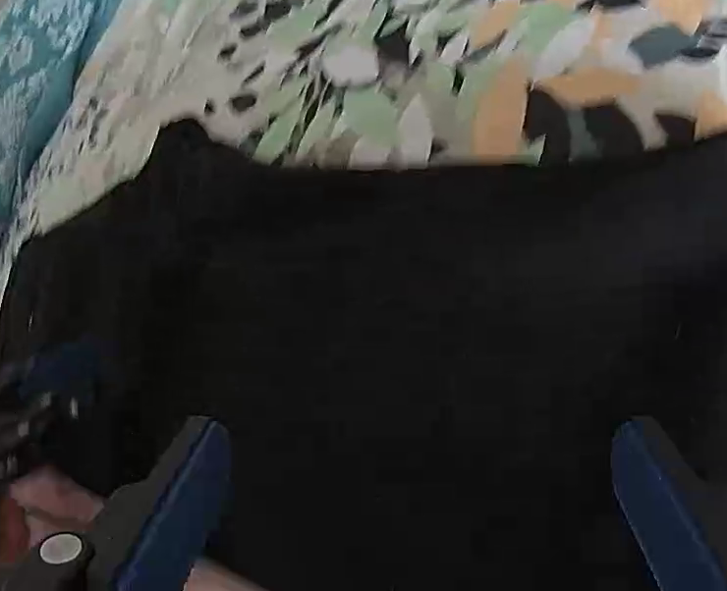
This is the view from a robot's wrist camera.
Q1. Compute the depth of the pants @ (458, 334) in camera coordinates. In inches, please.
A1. The pants @ (458, 334) sits about 8.0 inches away.

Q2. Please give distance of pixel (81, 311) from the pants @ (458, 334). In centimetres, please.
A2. That's roughly 34.0 centimetres.

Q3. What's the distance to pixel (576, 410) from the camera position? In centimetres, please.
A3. Estimated at 16.7 centimetres.

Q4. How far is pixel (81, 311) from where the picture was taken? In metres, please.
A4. That's 0.433 metres.

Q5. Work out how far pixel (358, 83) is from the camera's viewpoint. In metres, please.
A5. 0.313 metres from the camera.

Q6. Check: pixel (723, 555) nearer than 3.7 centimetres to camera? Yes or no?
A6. No.

